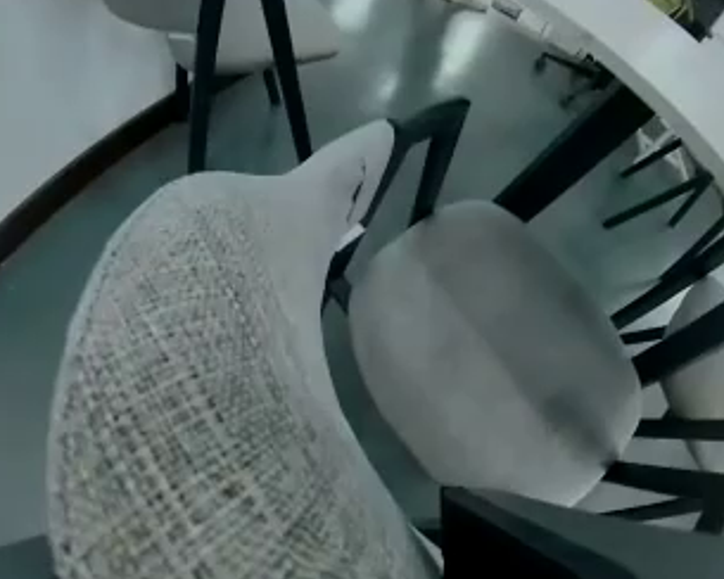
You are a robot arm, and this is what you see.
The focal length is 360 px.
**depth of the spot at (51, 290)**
721 millimeters

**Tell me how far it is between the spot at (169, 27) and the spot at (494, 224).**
610 millimeters

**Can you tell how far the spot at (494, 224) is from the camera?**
519 millimeters

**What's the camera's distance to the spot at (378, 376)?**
415 millimeters

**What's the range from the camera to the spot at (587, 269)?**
1103 millimeters

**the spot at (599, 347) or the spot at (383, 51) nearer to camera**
The spot at (599, 347)

